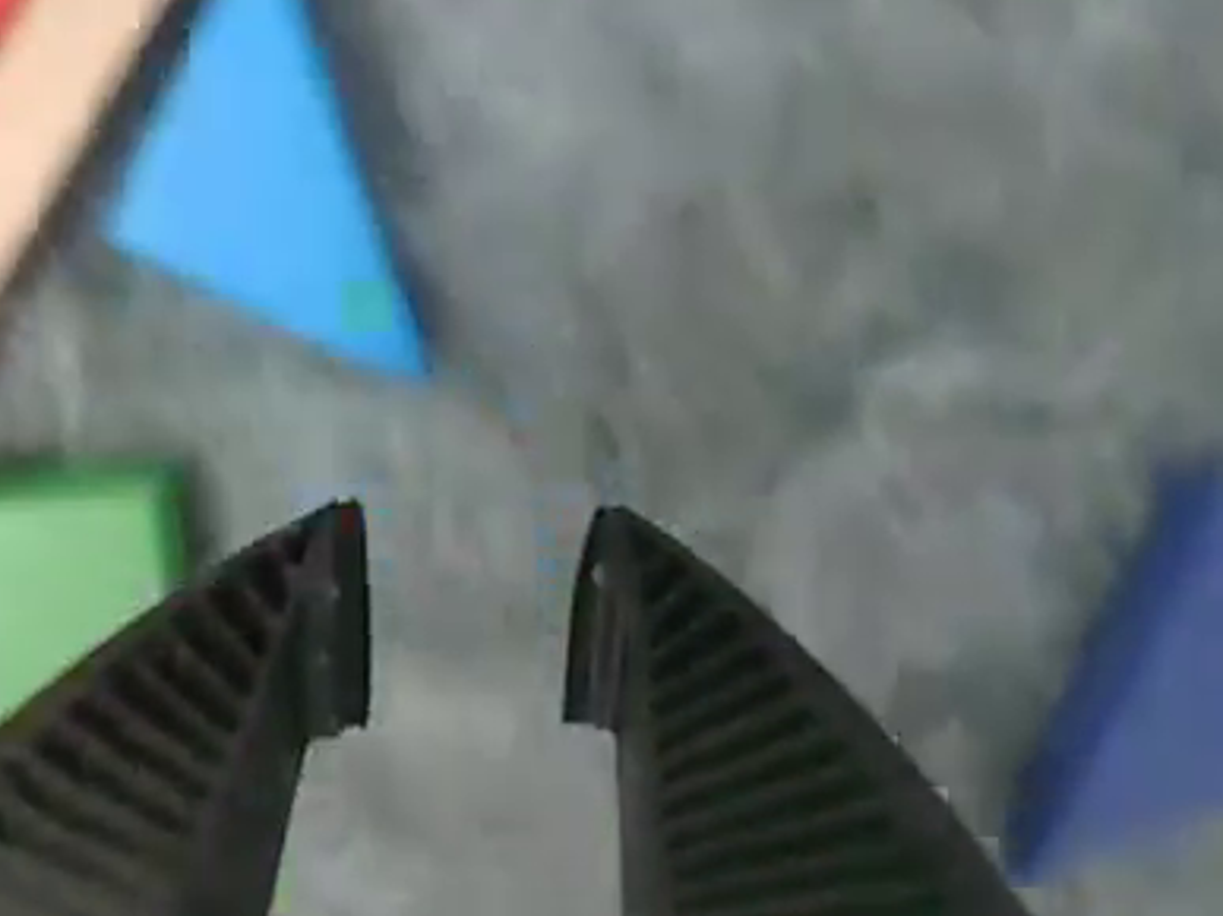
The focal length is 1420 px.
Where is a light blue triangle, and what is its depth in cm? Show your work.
Location: (241, 191)
Endpoints: (105, 214), (347, 131)
Apparent size = √((347 − 105)² + (214 − 131)²) = 256 px
Physical size ≈ 2.4 cm
Depth = focal length × physical size ÷ apparent size = 1420 × 2.4 ÷ 256 = 13.3 cm
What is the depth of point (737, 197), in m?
0.15
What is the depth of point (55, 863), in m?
0.09
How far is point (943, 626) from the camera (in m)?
0.16
